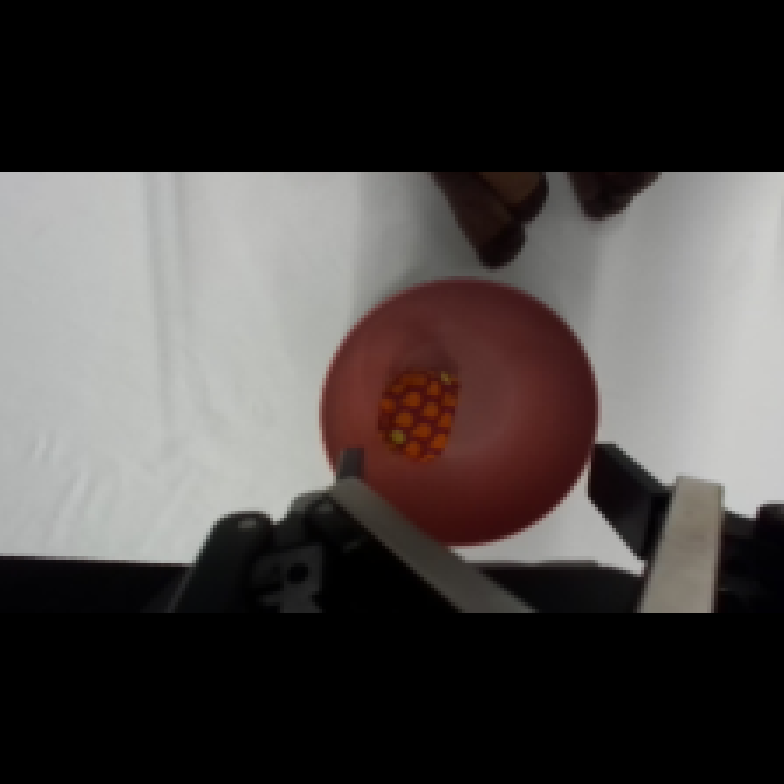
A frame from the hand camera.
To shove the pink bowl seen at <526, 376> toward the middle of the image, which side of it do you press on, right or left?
right
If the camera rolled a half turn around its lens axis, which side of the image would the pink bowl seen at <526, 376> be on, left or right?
left
